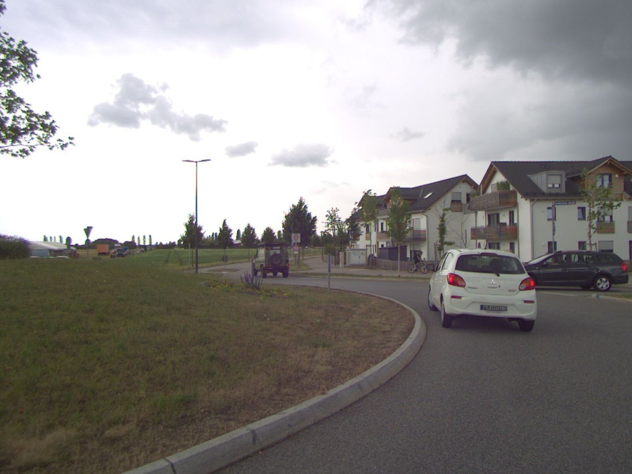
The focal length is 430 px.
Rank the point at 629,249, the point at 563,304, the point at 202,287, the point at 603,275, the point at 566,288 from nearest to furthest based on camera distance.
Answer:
the point at 202,287 → the point at 563,304 → the point at 566,288 → the point at 603,275 → the point at 629,249

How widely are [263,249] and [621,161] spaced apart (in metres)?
32.3

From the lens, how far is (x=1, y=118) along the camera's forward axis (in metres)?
10.5

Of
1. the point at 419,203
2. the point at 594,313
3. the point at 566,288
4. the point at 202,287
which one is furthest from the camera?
the point at 419,203

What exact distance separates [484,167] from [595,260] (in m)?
28.9

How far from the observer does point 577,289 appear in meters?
15.2

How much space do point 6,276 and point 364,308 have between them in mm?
6711

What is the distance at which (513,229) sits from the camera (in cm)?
4026

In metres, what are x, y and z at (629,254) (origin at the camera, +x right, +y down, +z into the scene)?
(24.76, 1.31, 34.91)

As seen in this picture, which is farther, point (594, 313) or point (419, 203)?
point (419, 203)

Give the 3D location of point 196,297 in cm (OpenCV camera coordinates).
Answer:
(-207, 101, 745)

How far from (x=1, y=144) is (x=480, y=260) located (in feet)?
41.8

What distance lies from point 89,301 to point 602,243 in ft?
143

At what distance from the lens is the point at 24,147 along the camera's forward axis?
12.7 meters

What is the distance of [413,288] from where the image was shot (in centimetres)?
1523

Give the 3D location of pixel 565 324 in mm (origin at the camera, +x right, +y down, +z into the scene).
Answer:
(4574, 1549, 8063)

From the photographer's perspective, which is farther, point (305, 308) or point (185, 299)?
point (305, 308)

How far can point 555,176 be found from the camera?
38.7 metres

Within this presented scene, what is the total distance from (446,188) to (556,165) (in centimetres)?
1169

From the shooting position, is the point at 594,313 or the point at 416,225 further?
the point at 416,225

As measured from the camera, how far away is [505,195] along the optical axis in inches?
1582

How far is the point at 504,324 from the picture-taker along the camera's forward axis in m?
7.63

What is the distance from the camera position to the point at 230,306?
24.3 ft
